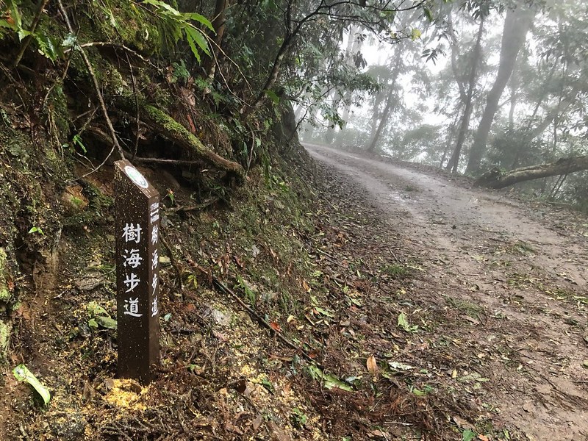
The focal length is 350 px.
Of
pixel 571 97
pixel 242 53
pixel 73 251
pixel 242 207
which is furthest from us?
pixel 571 97

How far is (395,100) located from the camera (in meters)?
25.5

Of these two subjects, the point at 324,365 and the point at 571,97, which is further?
the point at 571,97

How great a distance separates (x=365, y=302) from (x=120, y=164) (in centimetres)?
405

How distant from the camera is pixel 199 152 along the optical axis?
408 cm

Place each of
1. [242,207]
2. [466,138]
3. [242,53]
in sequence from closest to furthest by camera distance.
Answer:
[242,207], [242,53], [466,138]

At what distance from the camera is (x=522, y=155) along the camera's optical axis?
18250 millimetres

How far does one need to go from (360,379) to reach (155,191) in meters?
2.85

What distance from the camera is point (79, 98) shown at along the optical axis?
123 inches

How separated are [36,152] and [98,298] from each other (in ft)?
3.73

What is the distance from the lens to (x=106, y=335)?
2.31 meters

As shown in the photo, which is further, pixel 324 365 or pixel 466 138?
pixel 466 138

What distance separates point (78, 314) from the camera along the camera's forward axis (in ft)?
7.57

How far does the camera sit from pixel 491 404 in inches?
140

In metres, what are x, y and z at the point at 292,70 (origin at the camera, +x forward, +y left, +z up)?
(8.74, 0.03, 3.77)

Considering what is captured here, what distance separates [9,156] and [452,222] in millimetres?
9573

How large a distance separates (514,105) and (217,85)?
2974 cm

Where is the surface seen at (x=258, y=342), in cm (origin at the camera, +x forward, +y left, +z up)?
(332, 34, -116)

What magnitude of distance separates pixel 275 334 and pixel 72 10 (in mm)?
3559

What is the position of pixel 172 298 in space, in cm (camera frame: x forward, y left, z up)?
(303, 106, -68)

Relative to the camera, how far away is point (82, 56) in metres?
2.83

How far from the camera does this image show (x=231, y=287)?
373cm

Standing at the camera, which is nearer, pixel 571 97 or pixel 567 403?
pixel 567 403
